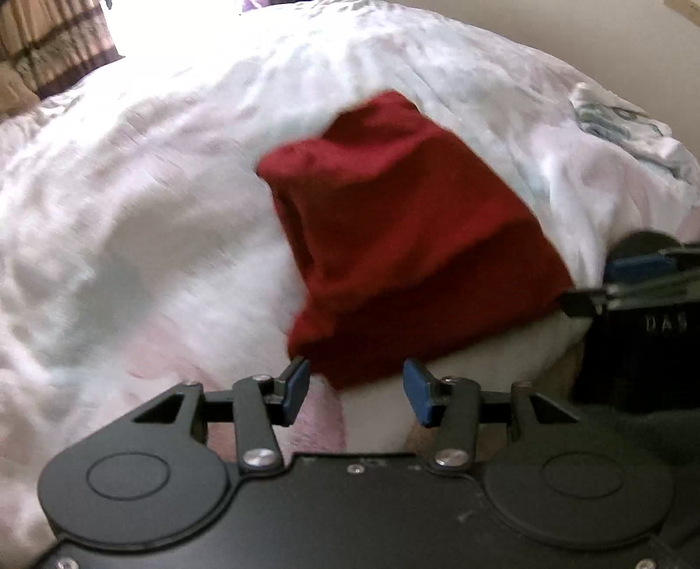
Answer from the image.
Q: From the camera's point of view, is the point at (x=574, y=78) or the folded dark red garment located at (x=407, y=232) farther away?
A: That's the point at (x=574, y=78).
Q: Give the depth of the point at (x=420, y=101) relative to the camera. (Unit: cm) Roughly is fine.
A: It's 41 cm away.
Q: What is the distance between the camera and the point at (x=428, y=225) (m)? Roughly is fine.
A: About 0.27 m.
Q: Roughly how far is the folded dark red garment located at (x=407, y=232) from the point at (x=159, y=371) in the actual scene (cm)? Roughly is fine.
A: Straight line: 25 cm.
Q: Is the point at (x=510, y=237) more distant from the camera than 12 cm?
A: yep
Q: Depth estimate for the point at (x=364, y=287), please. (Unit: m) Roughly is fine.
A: 0.24 m, roughly.
